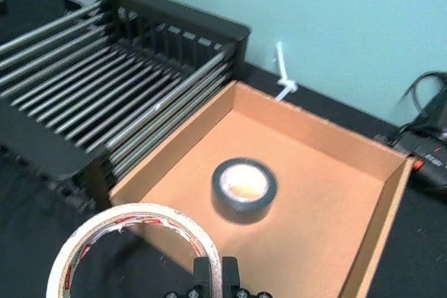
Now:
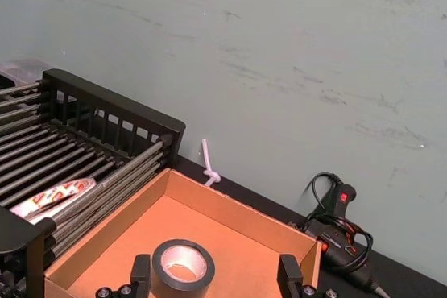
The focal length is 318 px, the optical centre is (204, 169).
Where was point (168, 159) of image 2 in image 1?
[234, 70]
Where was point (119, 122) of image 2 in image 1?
[181, 34]
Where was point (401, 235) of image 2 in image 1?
out of view
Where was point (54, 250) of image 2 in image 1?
[116, 171]
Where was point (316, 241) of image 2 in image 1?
[407, 158]
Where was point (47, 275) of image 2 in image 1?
[110, 195]
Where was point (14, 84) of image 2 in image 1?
[80, 6]
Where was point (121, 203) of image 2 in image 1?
[183, 122]
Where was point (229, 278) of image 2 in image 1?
[297, 197]
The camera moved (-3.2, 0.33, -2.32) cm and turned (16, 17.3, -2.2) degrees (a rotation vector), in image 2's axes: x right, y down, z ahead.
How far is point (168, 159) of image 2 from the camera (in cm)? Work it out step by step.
Match in image 1: (234, 70)
Lens distortion: small
Corrected for the turn = (234, 70) rotated by (-16, -17.3, 2.2) degrees = (139, 161)
Parallax in x = 139 - 168 = -29 px
Pixels from centre = 139 - 204 = -65 px
Depth = (focal length * move right - pixels from centre * move ahead) / parallax = (318 * (-3.2) - (-65) * (-2.32)) / (-29) = (-1017.6 - 150.8) / (-29) = -1168.4 / (-29) = 40.3 cm
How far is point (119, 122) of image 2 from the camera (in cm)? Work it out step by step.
Match in image 1: (181, 34)
Lens distortion: small
Corrected for the turn = (181, 34) rotated by (-16, -17.3, 2.2) degrees = (88, 123)
Parallax in x = 88 - 119 = -31 px
Pixels from centre = 88 - 204 = -116 px
Depth = (focal length * move right - pixels from centre * move ahead) / parallax = (318 * (-3.2) - (-116) * (-2.32)) / (-31) = (-1017.6 - 269.12) / (-31) = -1286.72 / (-31) = 41.5 cm
